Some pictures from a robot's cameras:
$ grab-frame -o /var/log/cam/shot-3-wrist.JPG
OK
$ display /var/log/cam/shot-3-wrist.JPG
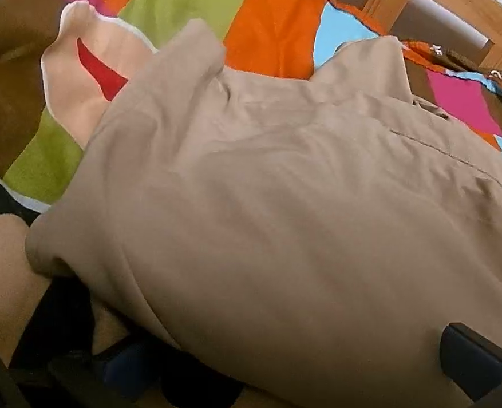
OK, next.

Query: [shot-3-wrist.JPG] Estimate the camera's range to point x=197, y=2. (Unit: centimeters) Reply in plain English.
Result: Maybe 30.0 cm.
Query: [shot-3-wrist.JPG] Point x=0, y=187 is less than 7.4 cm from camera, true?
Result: No.
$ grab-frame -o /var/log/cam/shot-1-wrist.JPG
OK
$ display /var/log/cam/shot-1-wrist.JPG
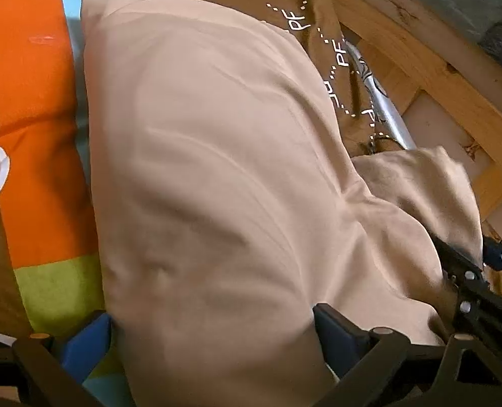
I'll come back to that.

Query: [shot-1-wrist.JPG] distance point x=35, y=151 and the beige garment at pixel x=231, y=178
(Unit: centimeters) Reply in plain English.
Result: Around 13.3 cm.
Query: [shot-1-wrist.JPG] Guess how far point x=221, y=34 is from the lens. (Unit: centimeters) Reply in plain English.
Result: It's about 22.7 cm away.
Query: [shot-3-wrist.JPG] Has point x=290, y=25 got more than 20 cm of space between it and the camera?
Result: Yes.
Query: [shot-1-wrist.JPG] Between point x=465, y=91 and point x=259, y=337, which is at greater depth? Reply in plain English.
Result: Point x=465, y=91, it's more distant.
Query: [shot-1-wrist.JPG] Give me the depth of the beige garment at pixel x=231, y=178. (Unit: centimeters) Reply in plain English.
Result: Around 16.5 cm.
